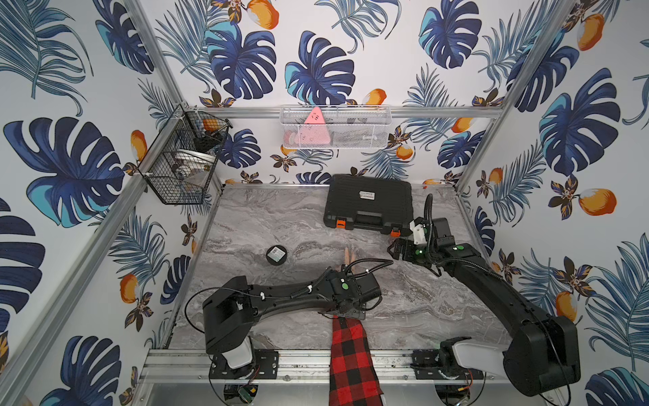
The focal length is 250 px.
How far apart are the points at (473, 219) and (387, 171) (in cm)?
45.2
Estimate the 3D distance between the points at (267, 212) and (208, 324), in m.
0.716
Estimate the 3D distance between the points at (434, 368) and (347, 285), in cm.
44.4
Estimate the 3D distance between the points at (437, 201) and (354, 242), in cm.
46.8
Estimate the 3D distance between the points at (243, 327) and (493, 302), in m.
0.473
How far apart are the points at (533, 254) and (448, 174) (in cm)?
53.6
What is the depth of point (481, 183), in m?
1.111
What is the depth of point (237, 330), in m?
0.418
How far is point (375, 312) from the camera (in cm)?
86.5
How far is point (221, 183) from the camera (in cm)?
125.1
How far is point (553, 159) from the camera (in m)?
0.745
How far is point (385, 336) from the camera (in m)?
0.820
